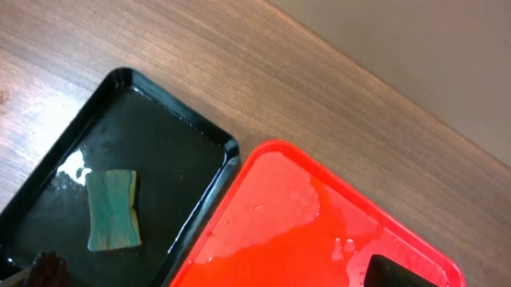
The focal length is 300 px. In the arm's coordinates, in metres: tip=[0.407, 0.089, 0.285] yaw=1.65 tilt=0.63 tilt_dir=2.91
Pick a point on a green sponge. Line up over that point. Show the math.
Green sponge: pixel (115, 234)
Going straight down, the gripper lands at: (165, 223)
Gap right in the image ~ -0.057 m
Gap up in the image ~ -0.011 m
Image right, in the arm's axes = (cos(yaw), sin(yaw)) = (cos(1.65), sin(1.65)) = (-0.079, 0.997)
Image up, in the arm's axes = (-sin(yaw), cos(yaw)) = (-0.997, -0.079)
Move = gap right * image right + gap up * image up = -0.057 * (-0.079, 0.997) + (-0.011) * (-0.997, -0.079) = (0.015, -0.056) m
New position = tip + move = (0.407, 0.089) + (0.015, -0.056) = (0.422, 0.033) m
Distance to move = sqrt(0.015**2 + (-0.056)**2) = 0.058 m
Already lined up (within 0.02 m)? 0.058 >= 0.02, so no
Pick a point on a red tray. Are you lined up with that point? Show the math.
Red tray: pixel (270, 275)
Going straight down, the gripper lands at: (165, 223)
Gap right in the image ~ 0.143 m
Gap up in the image ~ -0.070 m
Image right, in the arm's axes = (cos(yaw), sin(yaw)) = (cos(1.65), sin(1.65)) = (-0.079, 0.997)
Image up, in the arm's axes = (-sin(yaw), cos(yaw)) = (-0.997, -0.079)
Move = gap right * image right + gap up * image up = 0.143 * (-0.079, 0.997) + (-0.070) * (-0.997, -0.079) = (0.058, 0.148) m
New position = tip + move = (0.407, 0.089) + (0.058, 0.148) = (0.465, 0.237) m
Distance to move = sqrt(0.058**2 + 0.148**2) = 0.159 m
Lined up (within 0.02 m)? 0.159 >= 0.02, so no
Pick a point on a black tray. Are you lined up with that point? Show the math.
Black tray: pixel (135, 130)
Going straight down, the gripper lands at: (165, 223)
Gap right in the image ~ -0.042 m
Gap up in the image ~ 0.119 m
Image right, in the arm's axes = (cos(yaw), sin(yaw)) = (cos(1.65), sin(1.65)) = (-0.079, 0.997)
Image up, in the arm's axes = (-sin(yaw), cos(yaw)) = (-0.997, -0.079)
Move = gap right * image right + gap up * image up = -0.042 * (-0.079, 0.997) + 0.119 * (-0.997, -0.079) = (-0.115, -0.051) m
New position = tip + move = (0.407, 0.089) + (-0.115, -0.051) = (0.292, 0.038) m
Distance to move = sqrt((-0.115)**2 + (-0.051)**2) = 0.126 m
Lined up (within 0.02 m)? 0.126 >= 0.02, so no
